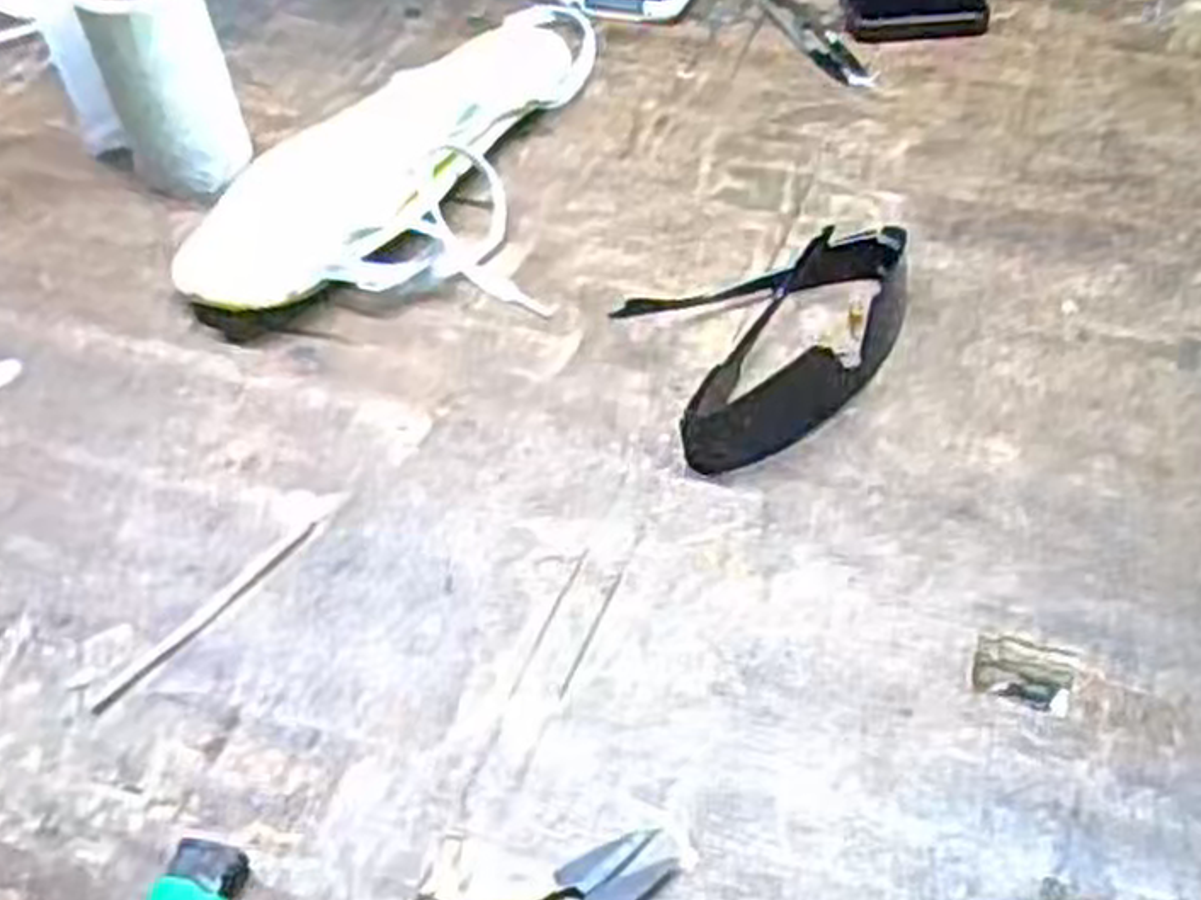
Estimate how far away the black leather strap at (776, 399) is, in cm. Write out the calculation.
Edge pixels: (630, 317), (888, 226)
Real size: about 11.4 cm
Size in pixels = sqrt((888 - 630)^2 + (317 - 226)^2) = 274 px
Focal length: about 1280 px
Depth = focal length * real size / size in pixels = 1280 * 11.4 / 274 = 53.3 cm
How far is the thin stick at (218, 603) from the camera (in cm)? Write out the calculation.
Edge pixels: (88, 712), (349, 492)
Real size: about 12.4 cm
Size in pixels = sqrt((349 - 88)^2 + (712 - 492)^2) = 341 px
Depth = focal length * real size / size in pixels = 1280 * 12.4 / 341 = 46.5 cm
